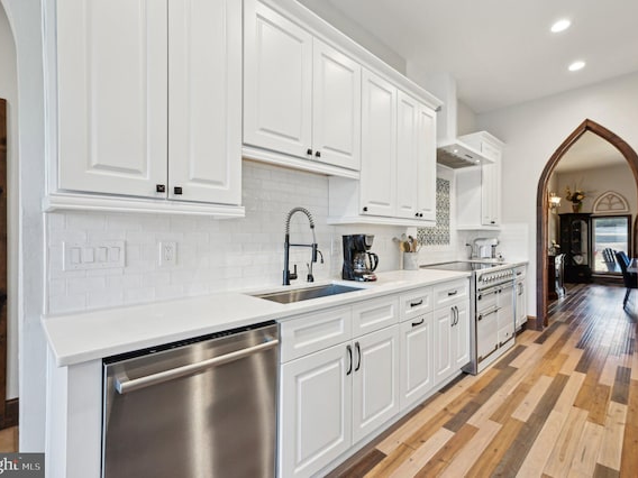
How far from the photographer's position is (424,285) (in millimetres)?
2337

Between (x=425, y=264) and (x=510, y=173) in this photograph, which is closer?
(x=425, y=264)

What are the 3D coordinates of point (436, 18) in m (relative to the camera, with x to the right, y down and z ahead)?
(1.01, -1.89, 2.80)

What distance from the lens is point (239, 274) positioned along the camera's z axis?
1995 mm

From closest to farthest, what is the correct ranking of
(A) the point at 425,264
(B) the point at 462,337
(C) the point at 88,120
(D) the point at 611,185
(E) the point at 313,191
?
(C) the point at 88,120
(E) the point at 313,191
(B) the point at 462,337
(A) the point at 425,264
(D) the point at 611,185

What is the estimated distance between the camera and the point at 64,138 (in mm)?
1207

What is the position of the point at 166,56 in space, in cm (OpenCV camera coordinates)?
(-65, -78, 143)

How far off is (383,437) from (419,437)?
226 mm

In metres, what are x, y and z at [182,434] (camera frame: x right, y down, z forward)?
(-0.47, 0.68, 1.15)

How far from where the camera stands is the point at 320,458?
1.63m

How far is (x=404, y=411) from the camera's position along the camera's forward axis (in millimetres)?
2243

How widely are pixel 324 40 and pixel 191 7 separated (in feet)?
2.82

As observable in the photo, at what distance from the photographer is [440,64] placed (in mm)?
3552

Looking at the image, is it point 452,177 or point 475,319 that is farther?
point 452,177

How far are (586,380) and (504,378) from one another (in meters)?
0.69

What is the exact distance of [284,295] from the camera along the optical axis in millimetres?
2092

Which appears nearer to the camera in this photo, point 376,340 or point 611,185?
point 376,340

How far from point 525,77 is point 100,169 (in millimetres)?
4478

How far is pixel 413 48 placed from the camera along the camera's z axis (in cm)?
325

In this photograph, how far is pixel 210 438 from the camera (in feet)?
4.05

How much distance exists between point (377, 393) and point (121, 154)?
182 cm

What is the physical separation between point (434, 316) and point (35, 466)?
7.72 feet

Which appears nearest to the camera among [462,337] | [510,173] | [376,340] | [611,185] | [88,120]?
[88,120]
